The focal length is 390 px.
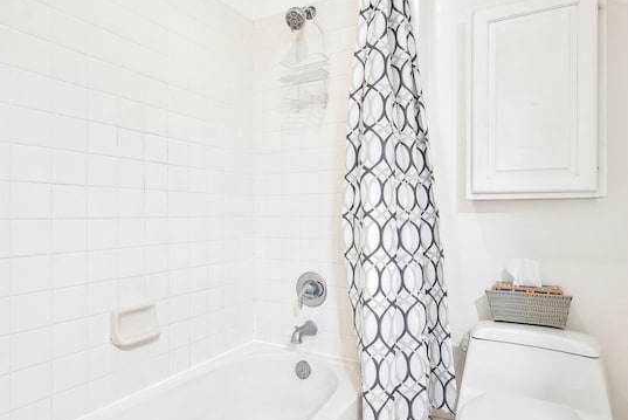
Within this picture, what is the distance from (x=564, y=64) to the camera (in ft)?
5.18

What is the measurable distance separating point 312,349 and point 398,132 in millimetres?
1153

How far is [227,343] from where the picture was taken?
6.37ft

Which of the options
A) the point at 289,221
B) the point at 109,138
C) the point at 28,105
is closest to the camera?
the point at 28,105

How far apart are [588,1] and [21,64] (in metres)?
2.02

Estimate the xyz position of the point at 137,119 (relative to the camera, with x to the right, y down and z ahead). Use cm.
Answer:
(-68, -35, 148)

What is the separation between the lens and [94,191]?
133cm

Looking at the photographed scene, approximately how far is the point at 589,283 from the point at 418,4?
1.40 meters

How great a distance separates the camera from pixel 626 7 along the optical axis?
1.55m

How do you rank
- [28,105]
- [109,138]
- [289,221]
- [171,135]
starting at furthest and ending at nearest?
[289,221]
[171,135]
[109,138]
[28,105]

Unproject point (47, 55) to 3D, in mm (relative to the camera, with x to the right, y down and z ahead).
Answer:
(-830, -481, 1197)

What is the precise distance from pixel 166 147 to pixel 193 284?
614 millimetres

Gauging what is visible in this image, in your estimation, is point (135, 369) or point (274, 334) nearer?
point (135, 369)

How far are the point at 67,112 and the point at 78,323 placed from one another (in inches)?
27.3

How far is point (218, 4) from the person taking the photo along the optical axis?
6.21ft

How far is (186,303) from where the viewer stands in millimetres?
1700

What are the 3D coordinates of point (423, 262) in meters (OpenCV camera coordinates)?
(0.47, 0.22, 1.66)

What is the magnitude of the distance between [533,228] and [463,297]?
434 millimetres

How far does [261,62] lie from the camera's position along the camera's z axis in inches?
84.0

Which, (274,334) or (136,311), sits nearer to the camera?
(136,311)

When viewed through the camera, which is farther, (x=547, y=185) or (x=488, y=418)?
(x=547, y=185)

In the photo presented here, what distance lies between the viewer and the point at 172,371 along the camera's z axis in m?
1.62

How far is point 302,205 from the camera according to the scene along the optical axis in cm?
202
